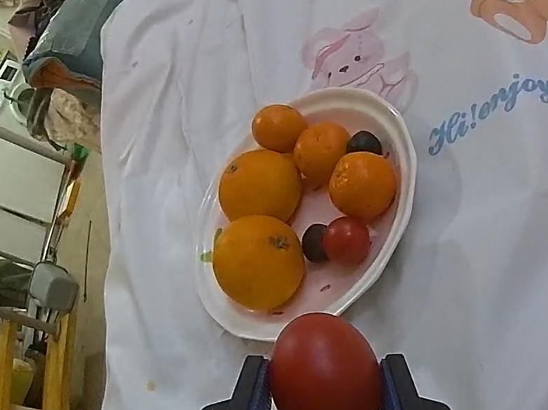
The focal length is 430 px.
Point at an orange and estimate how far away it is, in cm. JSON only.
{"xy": [258, 252], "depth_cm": 26.9}
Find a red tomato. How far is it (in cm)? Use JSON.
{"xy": [324, 373], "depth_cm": 11.0}
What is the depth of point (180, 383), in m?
0.326
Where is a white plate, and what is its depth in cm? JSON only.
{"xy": [363, 117], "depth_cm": 30.0}
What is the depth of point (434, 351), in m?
0.218
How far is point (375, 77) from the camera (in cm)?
31.2
